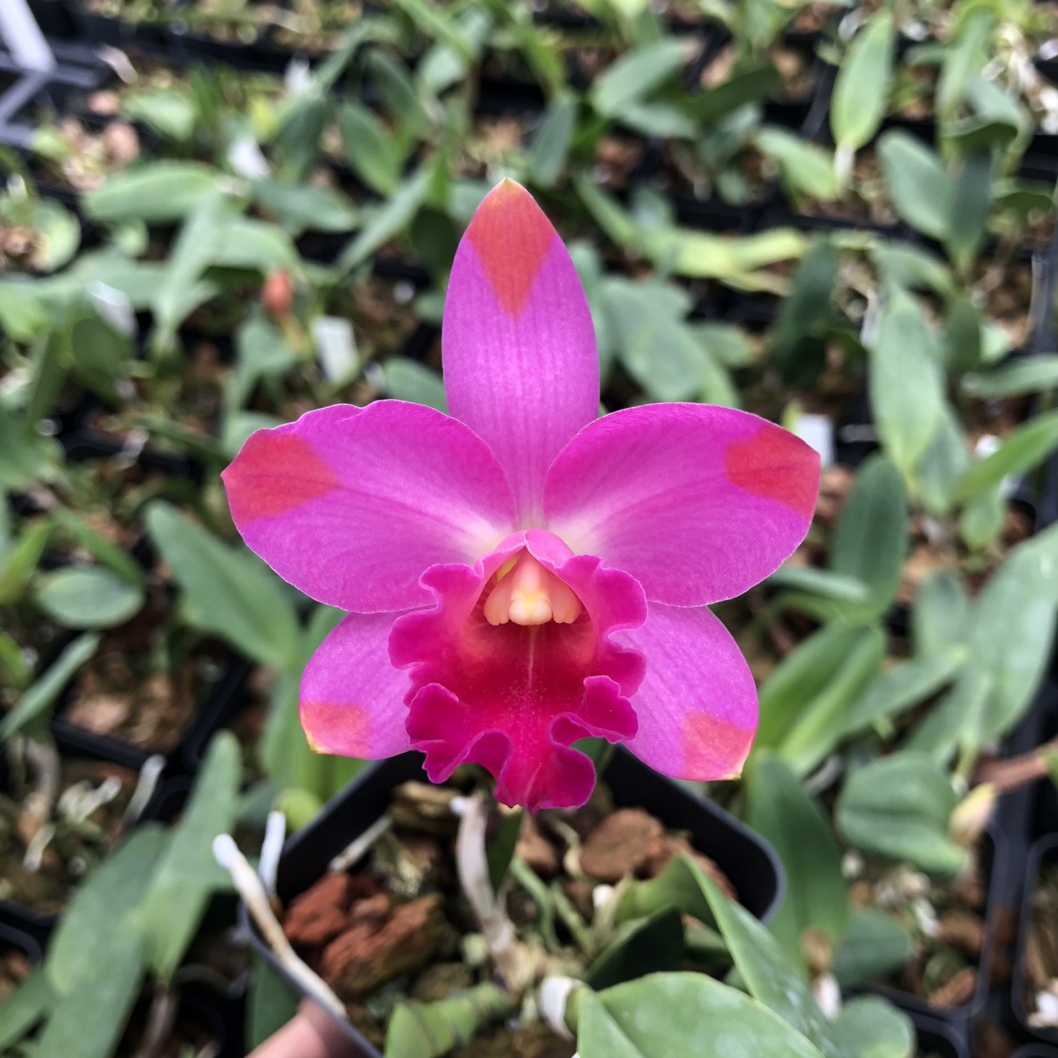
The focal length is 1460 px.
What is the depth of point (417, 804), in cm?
24.4
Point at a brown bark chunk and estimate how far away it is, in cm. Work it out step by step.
Location: (382, 944)
Endpoints: (326, 981), (440, 906)
Size in the image = √((440 − 326)² + (981 − 906)²) = 136 px
Physical size ≈ 2.2 cm
Distance from the camera = focal length × physical size ÷ size in the image = 1460 × 2.2 ÷ 136 = 23.6 cm
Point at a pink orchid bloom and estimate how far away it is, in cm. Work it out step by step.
Location: (524, 544)
Endpoints: (392, 400), (735, 773)
Size in the image = √((735 − 392)² + (773 − 400)²) = 507 px
Physical size ≈ 6.9 cm
Distance from the camera = focal length × physical size ÷ size in the image = 1460 × 6.9 ÷ 507 = 19.9 cm
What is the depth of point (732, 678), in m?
0.20
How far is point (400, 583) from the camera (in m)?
0.20
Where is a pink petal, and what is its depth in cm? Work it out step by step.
Location: (519, 341)
Endpoints: (505, 180), (538, 523)
Size in the image = √((538 − 505)² + (523 − 180)²) = 345 px
Physical size ≈ 4.7 cm
Distance from the camera = focal length × physical size ÷ size in the image = 1460 × 4.7 ÷ 345 = 19.9 cm
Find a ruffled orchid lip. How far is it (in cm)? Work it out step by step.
Location: (521, 667)
Endpoints: (497, 795), (558, 540)
Size in the image = √((558 − 497)² + (795 − 540)²) = 262 px
Physical size ≈ 3.6 cm
Distance from the camera = focal length × physical size ÷ size in the image = 1460 × 3.6 ÷ 262 = 20.1 cm
